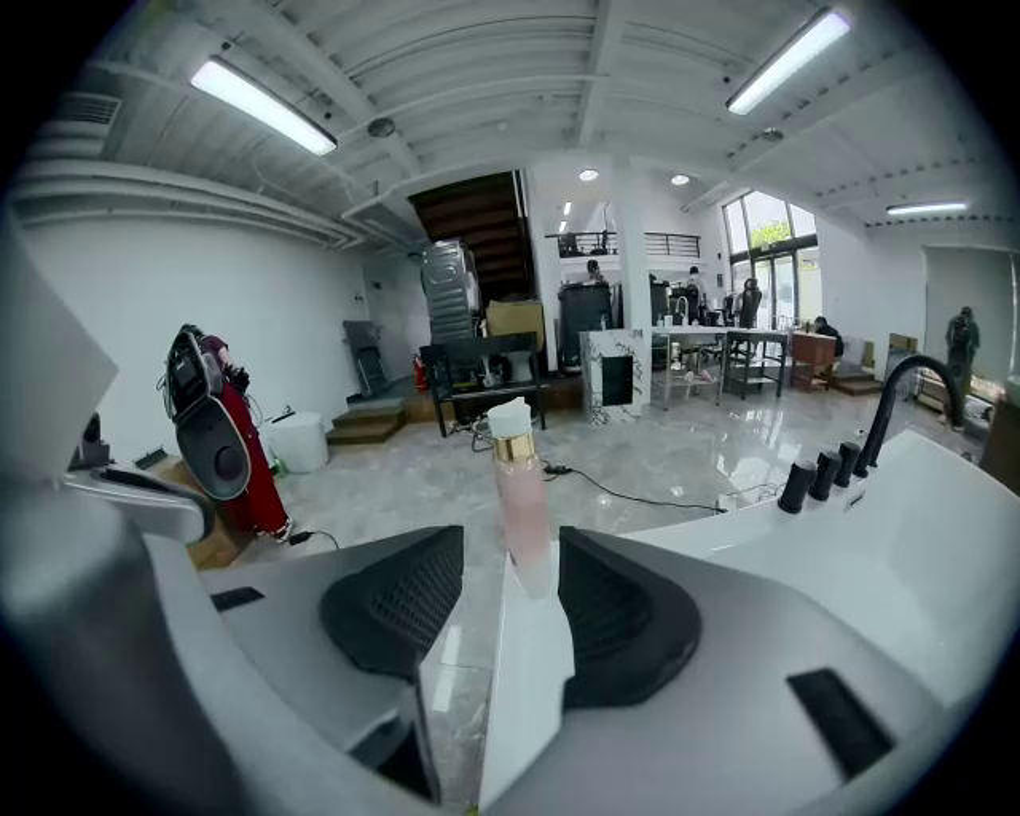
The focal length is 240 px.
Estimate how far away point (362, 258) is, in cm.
316.0
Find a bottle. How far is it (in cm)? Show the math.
Pixel: (518, 466)
Edge pixels: (502, 500), (544, 495)
Apparent size = √((544 − 502)² + (500 − 495)²) = 42 px
Physical size ≈ 4.1 cm
Distance = focal length × physical size / apparent size = 240 × 4.1 / 42 = 23.4 cm
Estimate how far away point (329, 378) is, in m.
2.612
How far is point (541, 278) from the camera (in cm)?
233.6
